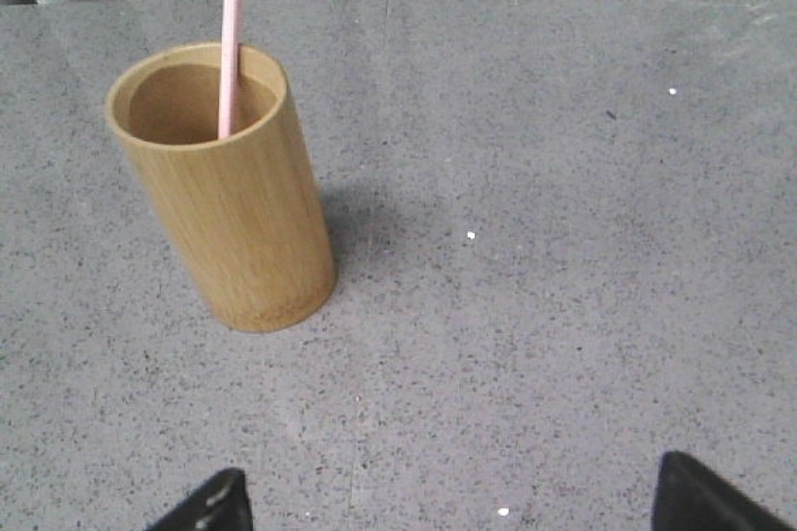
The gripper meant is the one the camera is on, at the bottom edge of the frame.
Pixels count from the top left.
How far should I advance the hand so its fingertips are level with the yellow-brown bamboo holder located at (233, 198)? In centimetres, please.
21.4 cm.

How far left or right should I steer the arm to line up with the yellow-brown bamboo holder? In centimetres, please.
Left: 10.0 cm.

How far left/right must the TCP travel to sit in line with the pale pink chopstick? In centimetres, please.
Left: 10.4 cm.

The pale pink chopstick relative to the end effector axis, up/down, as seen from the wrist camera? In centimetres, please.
Up: 8.4 cm.

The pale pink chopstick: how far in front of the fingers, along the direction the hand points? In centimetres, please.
25.5 cm.

